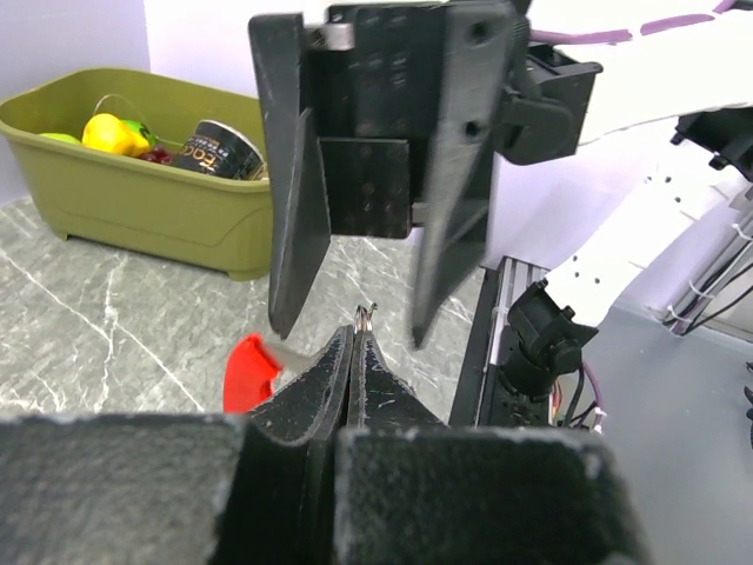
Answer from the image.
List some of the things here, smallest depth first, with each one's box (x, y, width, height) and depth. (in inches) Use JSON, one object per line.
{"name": "olive green plastic bin", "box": [0, 68, 272, 212], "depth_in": 22.4}
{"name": "black cup", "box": [171, 120, 94, 60], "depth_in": 23.2}

